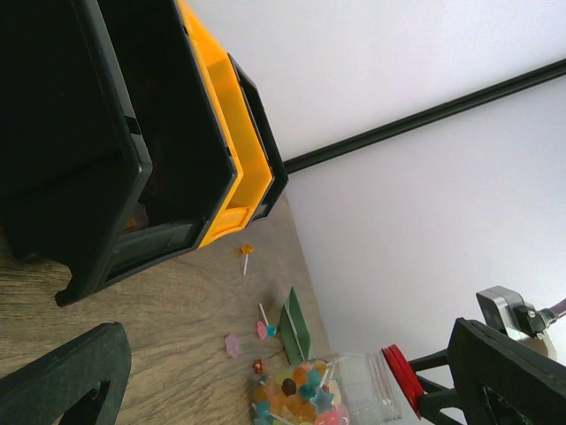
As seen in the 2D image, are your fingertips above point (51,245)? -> No.
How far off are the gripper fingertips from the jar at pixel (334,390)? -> About 250 mm.
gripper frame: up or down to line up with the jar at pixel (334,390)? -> Down.
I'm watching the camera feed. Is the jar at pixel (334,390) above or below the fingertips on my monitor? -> Below.
